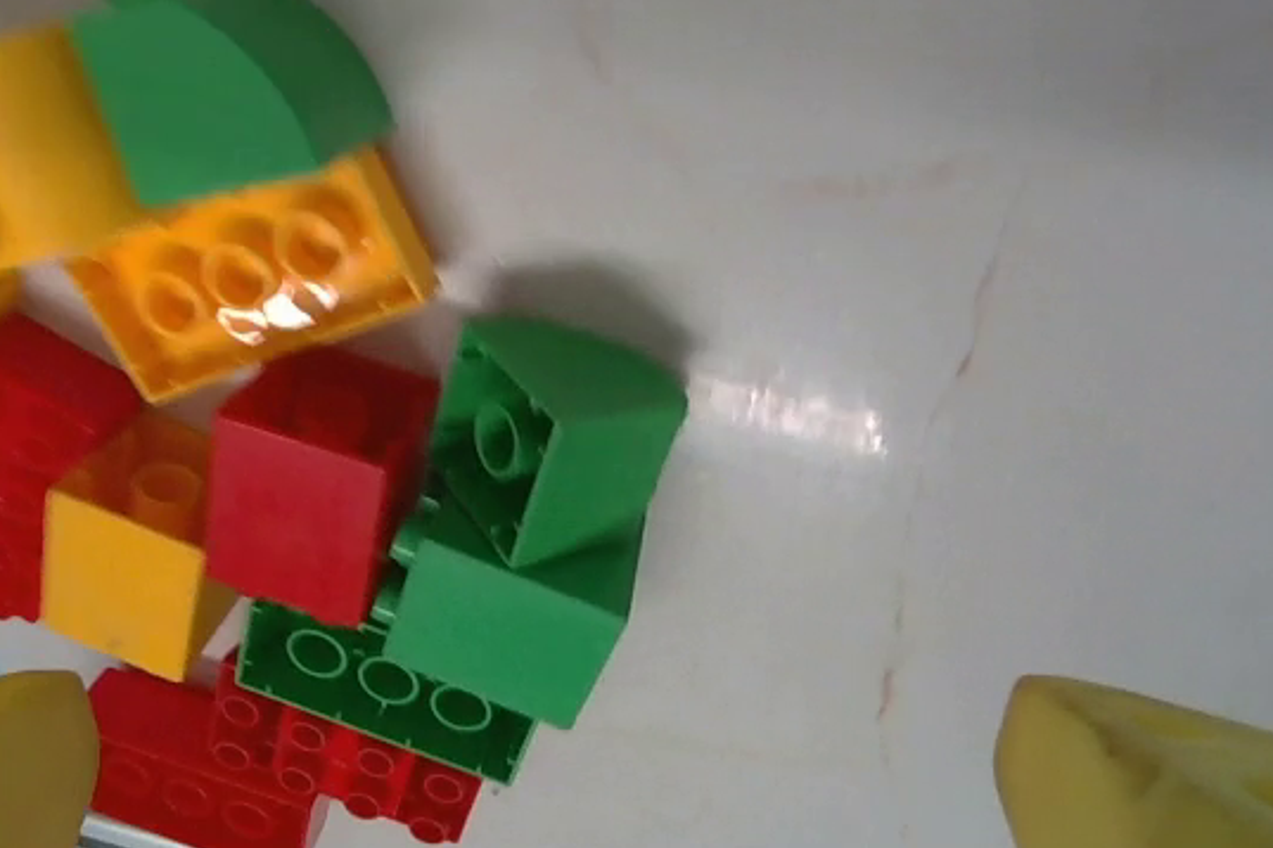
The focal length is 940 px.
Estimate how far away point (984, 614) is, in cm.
18.0
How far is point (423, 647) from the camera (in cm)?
17.1
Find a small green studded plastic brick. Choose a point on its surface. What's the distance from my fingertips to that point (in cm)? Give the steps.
Where the fingertips would meet: pixel (546, 721), depth ~ 9.4 cm
Small green studded plastic brick: pixel (555, 425), depth ~ 14.3 cm
Ahead = object depth - fingertip depth = 14.3 - 9.4 = 4.9 cm
Right of the fingertips ~ 0.2 cm
Down from the fingertips ~ -2.8 cm
Distance = sqrt(ahead**2 + right**2 + down**2) = sqrt(4.9**2 + 0.2**2 + (-2.8)**2) = 5.6 cm
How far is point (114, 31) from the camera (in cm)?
12.9
